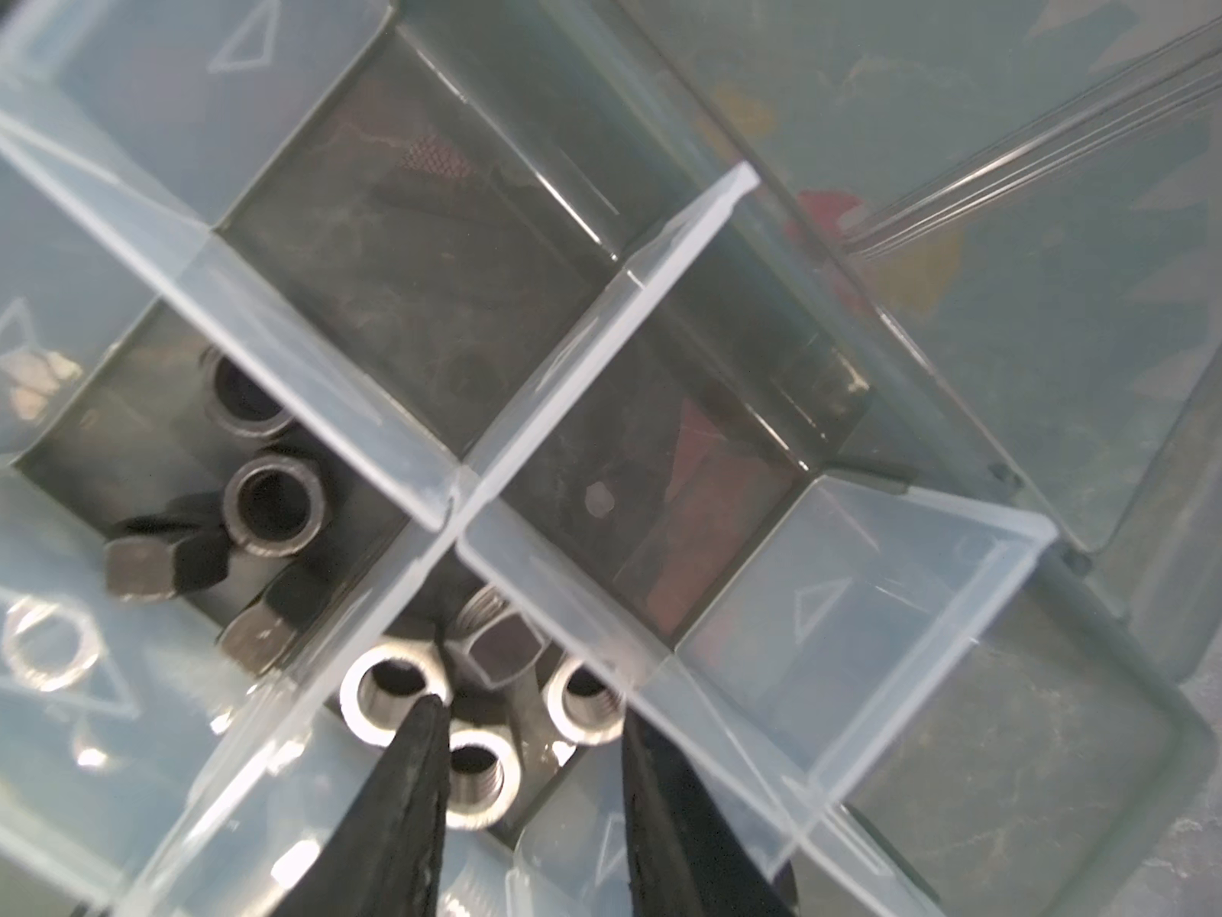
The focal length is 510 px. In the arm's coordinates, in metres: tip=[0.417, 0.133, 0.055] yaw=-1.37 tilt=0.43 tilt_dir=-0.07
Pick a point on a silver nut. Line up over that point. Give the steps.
Silver nut: pixel (494, 644)
Where the gripper would land: (518, 673)
Gap right in the picture ≈ -0.005 m
Gap up in the picture ≈ 0.005 m
Picture right, in the arm's axes = (cos(yaw), sin(yaw)) = (cos(-1.37), sin(-1.37)) = (0.199, -0.980)
Picture up, in the arm's axes = (-sin(yaw), cos(yaw)) = (0.980, 0.199)
Move = gap right × picture right + gap up × picture up = -0.005 × (0.199, -0.980) + 0.005 × (0.980, 0.199) = (0.004, 0.006) m
Target = tip + move = (0.417, 0.133) + (0.004, 0.006) = (0.421, 0.139) m
Length of the move = √(0.004² + 0.006²) = 0.007 m
Already lined up (within 0.02 m)? 0.007 < 0.02, so yes
